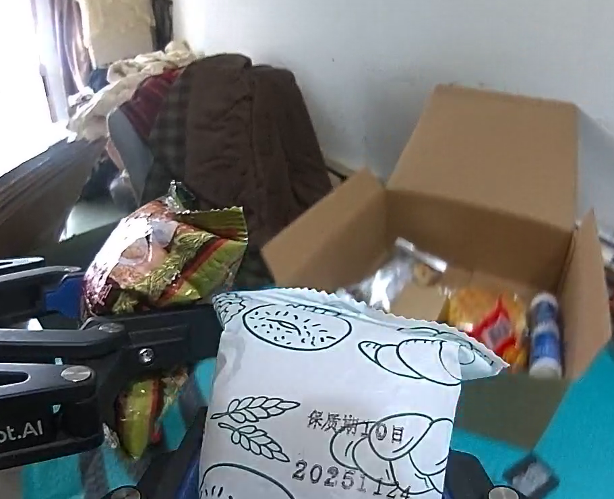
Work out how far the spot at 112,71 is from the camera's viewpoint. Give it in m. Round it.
2.00 metres.
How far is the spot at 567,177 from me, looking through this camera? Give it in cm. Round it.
43 centimetres.
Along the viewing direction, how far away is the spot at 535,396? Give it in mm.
241 millimetres.
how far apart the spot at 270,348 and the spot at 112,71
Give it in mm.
2427 millimetres.
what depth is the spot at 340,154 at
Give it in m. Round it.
1.16 metres.
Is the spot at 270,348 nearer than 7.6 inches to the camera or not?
Yes.
